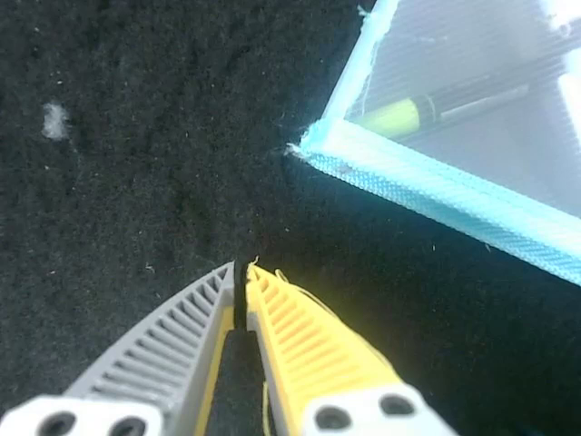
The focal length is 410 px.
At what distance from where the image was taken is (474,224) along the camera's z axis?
0.411ft

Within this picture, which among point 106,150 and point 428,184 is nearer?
point 428,184

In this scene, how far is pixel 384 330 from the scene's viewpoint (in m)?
0.134

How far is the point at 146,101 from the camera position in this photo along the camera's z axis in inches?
5.67

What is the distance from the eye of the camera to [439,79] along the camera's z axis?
0.139 m

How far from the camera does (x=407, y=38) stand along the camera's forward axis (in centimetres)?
14.1

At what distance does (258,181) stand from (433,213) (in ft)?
0.190

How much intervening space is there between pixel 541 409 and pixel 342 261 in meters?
0.077

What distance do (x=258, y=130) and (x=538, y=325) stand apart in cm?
11.0

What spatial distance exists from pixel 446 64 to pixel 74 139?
0.425 feet

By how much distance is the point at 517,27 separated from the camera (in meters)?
0.140

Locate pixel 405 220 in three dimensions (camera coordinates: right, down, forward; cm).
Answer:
(4.1, 0.2, 13.6)

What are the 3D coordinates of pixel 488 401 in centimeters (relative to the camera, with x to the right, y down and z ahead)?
(6.6, 5.9, 13.0)

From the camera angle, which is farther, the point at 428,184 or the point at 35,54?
the point at 35,54

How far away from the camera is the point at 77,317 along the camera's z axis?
139 millimetres

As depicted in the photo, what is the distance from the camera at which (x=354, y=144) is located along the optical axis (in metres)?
0.111

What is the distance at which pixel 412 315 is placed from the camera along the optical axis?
133mm

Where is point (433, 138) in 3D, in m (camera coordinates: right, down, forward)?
(0.051, -0.025, 0.138)

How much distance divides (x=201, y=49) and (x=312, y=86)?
0.135 ft

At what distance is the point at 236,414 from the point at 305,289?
0.150 feet
